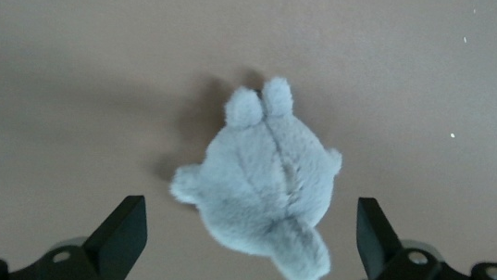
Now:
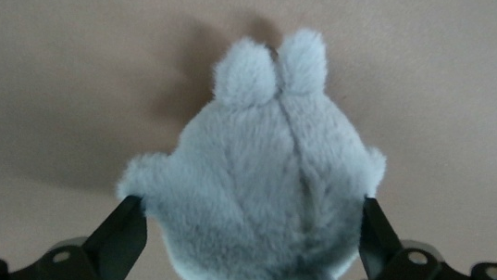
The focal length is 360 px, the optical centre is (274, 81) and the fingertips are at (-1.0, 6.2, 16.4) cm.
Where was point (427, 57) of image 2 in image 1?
[367, 87]
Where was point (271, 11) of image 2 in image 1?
[258, 67]
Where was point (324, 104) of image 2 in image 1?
[293, 121]
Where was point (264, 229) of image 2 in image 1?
[264, 193]
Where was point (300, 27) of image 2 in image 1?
[275, 75]
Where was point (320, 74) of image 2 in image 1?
[289, 103]
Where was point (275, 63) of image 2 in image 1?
[261, 99]
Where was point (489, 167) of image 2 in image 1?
[424, 160]
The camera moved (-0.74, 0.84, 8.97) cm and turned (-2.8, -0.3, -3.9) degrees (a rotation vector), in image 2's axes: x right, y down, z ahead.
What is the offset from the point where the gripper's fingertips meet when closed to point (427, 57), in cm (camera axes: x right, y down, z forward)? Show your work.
Same point in image 1: (367, 87)
Lens distortion: small
Without the rotation = (367, 87) rotated by (2.8, 0.3, 3.9) degrees = (369, 76)
Parallax in x = 369 - 427 = -58 px
Pixels from centre = 369 - 274 = 95 px
Depth = (focal length × move right - pixels from centre × move ahead) / parallax = (360 × (-0.74) - 95 × 8.97) / (-58) = (-266.4 - 852.15) / (-58) = -1118.55 / (-58) = 19.3 cm
Right of the camera = (x - centre x) × depth / focal length = (427 - 274) × 19.3 / 360 = 8.2 cm
Down from the camera = (y - centre y) × depth / focal length = (57 - 81) × 19.3 / 360 = -1.3 cm
Offset = (right, down, depth) - fingertips = (8.2, -1.3, 19.3) - (-1.0, 6.2, 16.4) = (9.2, -7.5, 2.9) cm
If I closed now, would that point be between the fingertips? no
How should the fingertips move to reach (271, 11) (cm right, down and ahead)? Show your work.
Same point in image 1: (258, 67)
Lens distortion: small
Without the rotation = (258, 67) rotated by (2.8, 0.3, 3.9) degrees = (261, 48)
Parallax in y = 48 - 11 = 37 px
Pixels from centre = 48 - 81 = -33 px
Depth = (focal length × move down - pixels from centre × move ahead) / parallax = (360 × 0.84 - (-33) × 8.97) / 37 = (302.4 - (-296.01)) / 37 = 598.41 / 37 = 16.2 cm
Right of the camera = (x - centre x) × depth / focal length = (271 - 274) × 16.2 / 360 = -0.1 cm
Down from the camera = (y - centre y) × depth / focal length = (11 - 81) × 16.2 / 360 = -3.1 cm
Offset = (right, down, depth) - fingertips = (-0.1, -3.1, 16.2) - (-1.0, 6.2, 16.4) = (0.9, -9.3, -0.2) cm
If I closed now, would that point be between the fingertips? no
